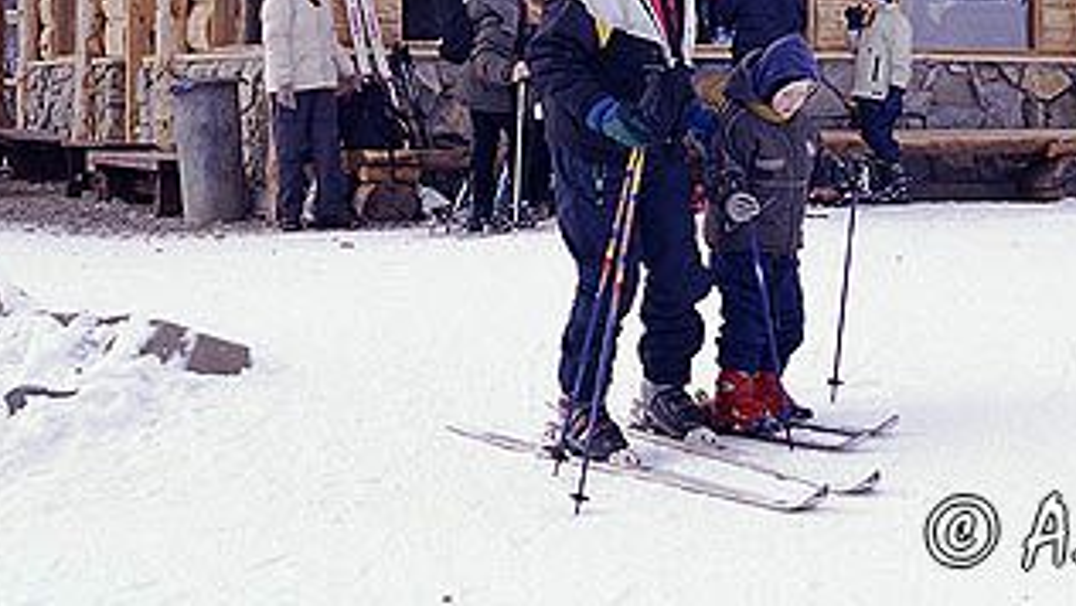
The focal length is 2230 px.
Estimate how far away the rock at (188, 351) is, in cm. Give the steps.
Opposite edges: (146, 336), (250, 368)
Actual span ≈ 35.9 cm
Span in pixels = √((250 − 146)² + (368 − 336)²) = 109 px
Depth = focal length × actual span / span in pixels = 2230 × 35.9 / 109 = 734.5 cm
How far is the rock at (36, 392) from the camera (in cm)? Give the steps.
Opposite edges: (5, 410), (76, 389)
Actual span ≈ 22.1 cm
Span in pixels = √((76 − 5)² + (410 − 389)²) = 74 px
Depth = focal length × actual span / span in pixels = 2230 × 22.1 / 74 = 666.0 cm
